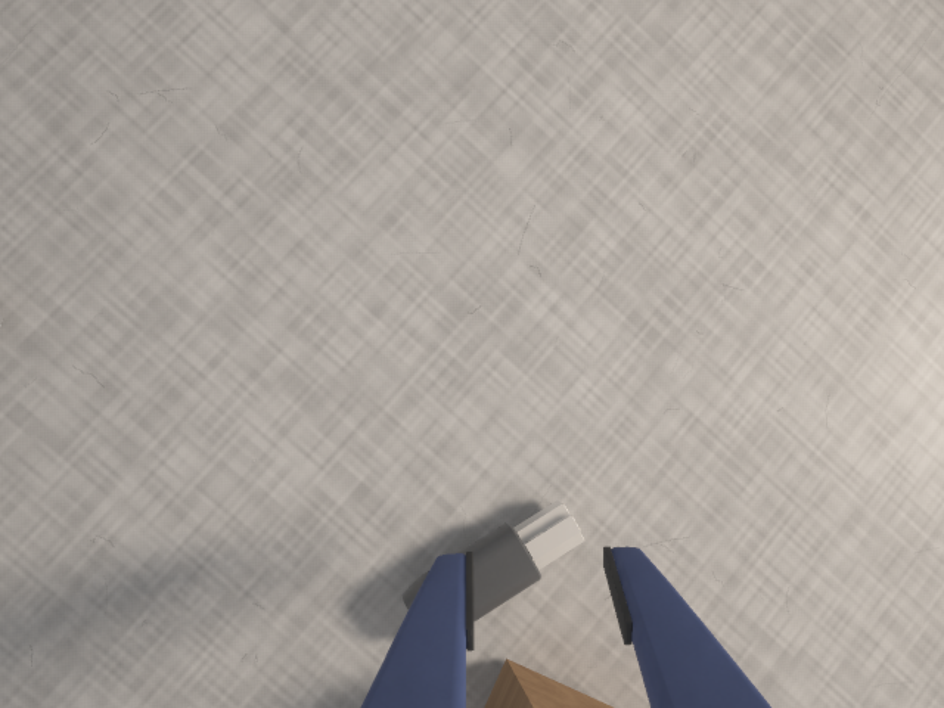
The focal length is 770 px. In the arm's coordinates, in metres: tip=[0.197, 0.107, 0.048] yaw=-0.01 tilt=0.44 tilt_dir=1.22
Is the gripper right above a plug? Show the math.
Plug: at (515, 556)
Where the gripper would land: (511, 535)
Error right in the picture ≈ 0.000 m
Error up in the picture ≈ -0.005 m
Picture right, in the arm's axes = (cos(yaw), sin(yaw)) = (cos(-0.01), sin(-0.01)) = (1.000, -0.010)
Picture up, in the arm's axes = (-sin(yaw), cos(yaw)) = (0.010, 1.000)
Move = error right × picture right + error up × picture up = 0.000 × (1.000, -0.010) + (-0.005) × (0.010, 1.000) = (0.000, -0.005) m
Goal = tip + move = (0.197, 0.107) + (0.000, -0.005) = (0.197, 0.102) m
Distance to move = √(0.000² + (-0.005)²) = 0.005 m
Lined up (within 0.02 m)? 0.005 < 0.02, so yes
